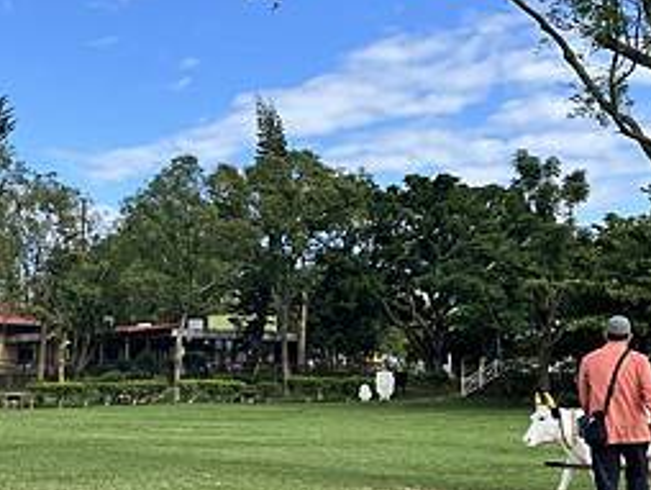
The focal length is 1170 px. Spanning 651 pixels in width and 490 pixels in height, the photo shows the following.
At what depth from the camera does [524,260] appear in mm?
39100

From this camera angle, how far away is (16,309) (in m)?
50.2

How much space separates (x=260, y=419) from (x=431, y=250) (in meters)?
16.0

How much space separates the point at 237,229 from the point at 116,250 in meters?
5.17

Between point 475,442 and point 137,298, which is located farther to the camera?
point 137,298

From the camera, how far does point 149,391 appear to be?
4383 cm

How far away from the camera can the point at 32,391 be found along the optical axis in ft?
134

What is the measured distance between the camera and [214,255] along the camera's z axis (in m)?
46.6

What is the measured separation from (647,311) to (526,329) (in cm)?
457

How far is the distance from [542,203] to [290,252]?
1010cm

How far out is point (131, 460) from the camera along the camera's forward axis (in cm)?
1484

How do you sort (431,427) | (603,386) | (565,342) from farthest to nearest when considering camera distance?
(565,342)
(431,427)
(603,386)

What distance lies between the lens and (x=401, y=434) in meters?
24.0

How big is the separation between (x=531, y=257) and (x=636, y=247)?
3700 mm

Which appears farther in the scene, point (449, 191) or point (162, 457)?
point (449, 191)

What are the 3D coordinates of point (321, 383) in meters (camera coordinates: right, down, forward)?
(-0.19, 5.50, 46.92)

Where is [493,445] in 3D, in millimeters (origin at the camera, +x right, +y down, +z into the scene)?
(2889, 3504, 21133)

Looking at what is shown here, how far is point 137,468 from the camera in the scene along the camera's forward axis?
13.5 meters

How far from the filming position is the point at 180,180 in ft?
157

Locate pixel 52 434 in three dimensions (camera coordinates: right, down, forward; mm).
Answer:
(-5012, 3510, 21152)

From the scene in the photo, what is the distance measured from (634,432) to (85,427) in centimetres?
1817

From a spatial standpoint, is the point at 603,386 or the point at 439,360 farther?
the point at 439,360

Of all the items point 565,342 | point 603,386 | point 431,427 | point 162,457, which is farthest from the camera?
point 565,342
